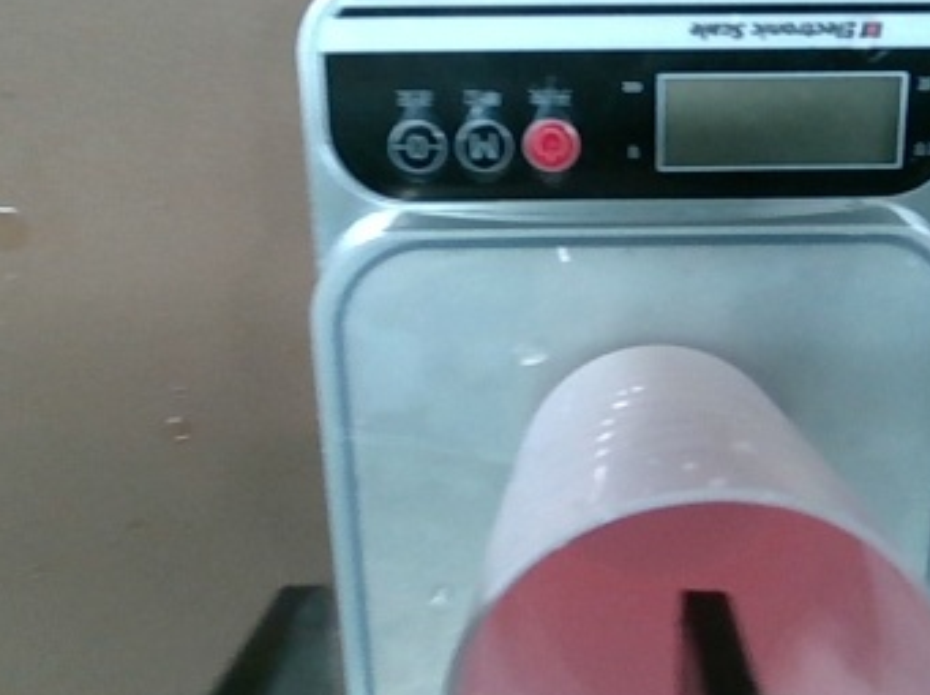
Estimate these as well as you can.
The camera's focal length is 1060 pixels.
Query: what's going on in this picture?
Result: a cup with a pinkish-red inside is sitting on an electronic scale on a brown surface, with the dark tips of a gripper at the bottom edge.
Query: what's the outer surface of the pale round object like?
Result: it looks smooth and shiny, with faint ridges that catch small bright highlights.
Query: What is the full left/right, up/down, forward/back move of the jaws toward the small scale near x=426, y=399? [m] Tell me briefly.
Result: 0.022 metres left, 0.021 metres up and 0.076 metres forward.
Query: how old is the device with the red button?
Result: i can't tell its age from a photo.
